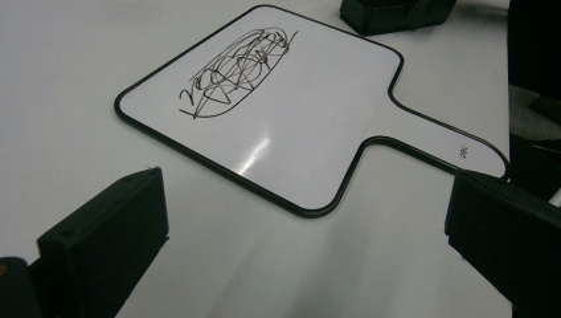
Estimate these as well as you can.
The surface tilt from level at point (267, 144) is 0 deg.
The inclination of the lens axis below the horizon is 51 deg.
